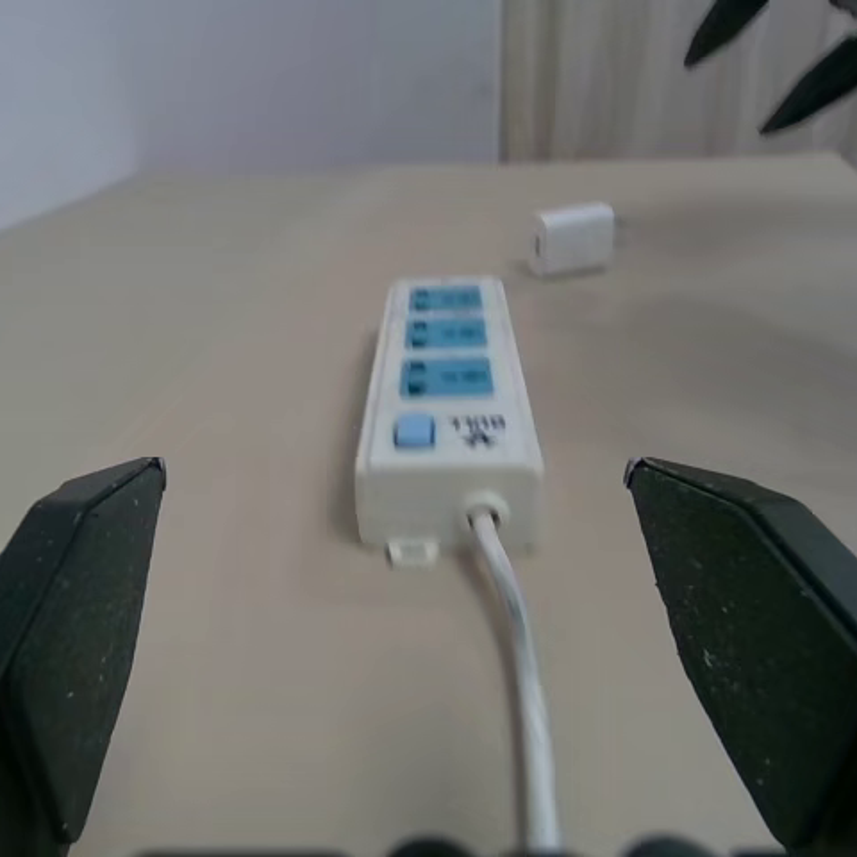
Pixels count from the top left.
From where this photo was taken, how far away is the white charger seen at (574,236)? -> Approximately 0.414 meters
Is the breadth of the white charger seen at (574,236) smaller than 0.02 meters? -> Nope
